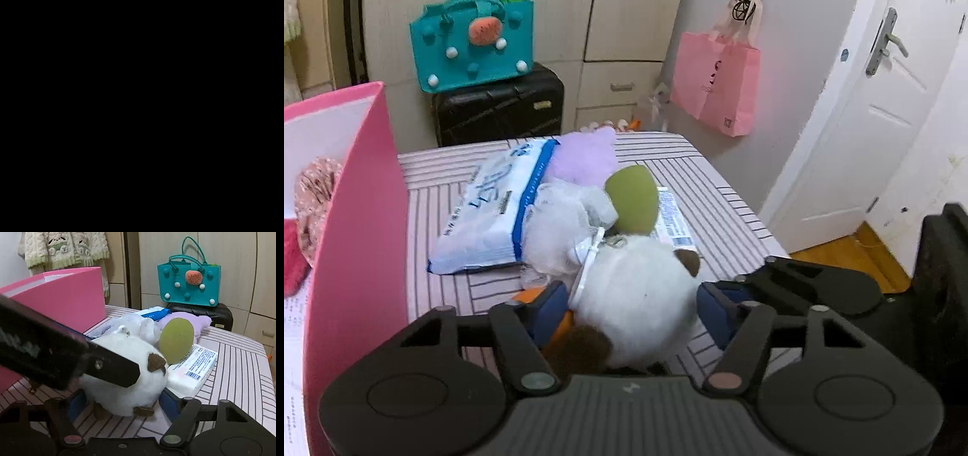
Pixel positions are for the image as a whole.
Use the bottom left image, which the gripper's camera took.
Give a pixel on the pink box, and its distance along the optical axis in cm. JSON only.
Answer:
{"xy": [70, 298], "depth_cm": 24.0}

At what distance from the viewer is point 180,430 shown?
2.62 inches

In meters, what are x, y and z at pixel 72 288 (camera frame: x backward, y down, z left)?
(-0.237, -0.087, 0.100)

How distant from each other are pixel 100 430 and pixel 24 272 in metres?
1.529

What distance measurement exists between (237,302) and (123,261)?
778 mm

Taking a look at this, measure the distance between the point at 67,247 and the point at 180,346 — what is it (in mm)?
917

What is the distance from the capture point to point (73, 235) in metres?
0.792

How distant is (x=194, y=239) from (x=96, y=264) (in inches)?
26.06

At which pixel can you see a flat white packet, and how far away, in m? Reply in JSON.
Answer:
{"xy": [192, 370], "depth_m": 0.173}

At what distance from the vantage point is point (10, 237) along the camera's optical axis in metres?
0.858

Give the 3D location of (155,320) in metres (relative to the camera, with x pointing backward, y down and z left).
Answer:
(-0.257, -0.037, -0.027)

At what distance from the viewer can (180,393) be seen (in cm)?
16.1

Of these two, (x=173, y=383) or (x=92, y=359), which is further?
(x=173, y=383)

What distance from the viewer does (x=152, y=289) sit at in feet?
3.244

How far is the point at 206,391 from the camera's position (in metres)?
0.174

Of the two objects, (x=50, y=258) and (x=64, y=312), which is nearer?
(x=64, y=312)

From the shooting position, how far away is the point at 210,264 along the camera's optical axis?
784 millimetres

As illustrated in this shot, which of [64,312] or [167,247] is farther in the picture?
[167,247]

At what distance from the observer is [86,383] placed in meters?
0.126
